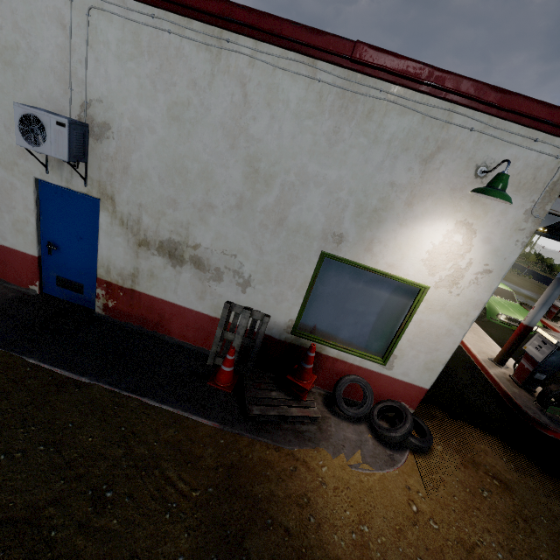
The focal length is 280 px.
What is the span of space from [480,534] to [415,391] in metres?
1.89

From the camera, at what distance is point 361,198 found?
3.96m

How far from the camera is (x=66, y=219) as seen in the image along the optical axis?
4.77m

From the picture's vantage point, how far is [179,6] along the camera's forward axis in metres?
3.41

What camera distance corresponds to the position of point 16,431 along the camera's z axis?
10.4 ft

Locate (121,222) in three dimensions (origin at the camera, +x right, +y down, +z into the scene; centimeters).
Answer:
(-260, -94, 459)

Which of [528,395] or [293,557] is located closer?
[293,557]

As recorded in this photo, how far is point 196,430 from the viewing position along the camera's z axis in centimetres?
386

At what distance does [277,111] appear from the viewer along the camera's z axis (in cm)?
371

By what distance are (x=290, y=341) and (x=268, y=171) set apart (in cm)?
284

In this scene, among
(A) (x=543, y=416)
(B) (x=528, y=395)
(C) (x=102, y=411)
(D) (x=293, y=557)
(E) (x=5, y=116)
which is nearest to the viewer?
(D) (x=293, y=557)

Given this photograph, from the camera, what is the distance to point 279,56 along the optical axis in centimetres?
348

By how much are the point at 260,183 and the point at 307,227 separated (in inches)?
37.3

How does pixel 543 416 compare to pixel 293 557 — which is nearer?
pixel 293 557

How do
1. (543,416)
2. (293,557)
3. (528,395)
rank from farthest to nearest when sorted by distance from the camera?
(528,395)
(543,416)
(293,557)

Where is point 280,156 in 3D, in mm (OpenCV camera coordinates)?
(6, -1726, 3904)

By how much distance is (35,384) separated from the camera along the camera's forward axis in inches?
148

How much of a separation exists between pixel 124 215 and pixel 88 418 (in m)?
2.97

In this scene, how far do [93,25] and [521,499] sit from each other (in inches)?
362

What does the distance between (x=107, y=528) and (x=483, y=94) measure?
612cm

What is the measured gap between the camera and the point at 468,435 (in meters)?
5.39

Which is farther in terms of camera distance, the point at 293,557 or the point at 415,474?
the point at 415,474

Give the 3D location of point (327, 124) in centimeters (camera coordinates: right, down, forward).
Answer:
(63, -205, 369)
